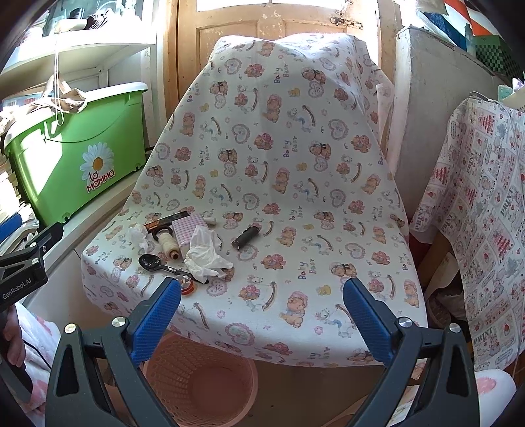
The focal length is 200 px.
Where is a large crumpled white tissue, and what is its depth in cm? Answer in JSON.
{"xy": [204, 253], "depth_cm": 25.4}
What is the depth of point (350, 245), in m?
0.29
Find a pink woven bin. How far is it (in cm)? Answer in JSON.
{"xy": [203, 381], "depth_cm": 42.1}
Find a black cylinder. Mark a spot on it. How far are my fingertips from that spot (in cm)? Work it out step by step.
Where the fingertips would meet: at (264, 277), depth ~ 12.9 cm
Black cylinder: at (246, 235), depth ~ 30.1 cm
Ahead = object depth - fingertip depth = 30.1 - 12.9 = 17.2 cm
Right of the fingertips ~ -2.4 cm
Down from the fingertips ~ -1.5 cm
Distance = sqrt(ahead**2 + right**2 + down**2) = sqrt(17.2**2 + (-2.4)**2 + (-1.5)**2) = 17.4 cm
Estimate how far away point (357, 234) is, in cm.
31.8
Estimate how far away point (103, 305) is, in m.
0.32
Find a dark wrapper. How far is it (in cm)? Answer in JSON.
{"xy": [165, 222], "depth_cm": 33.9}
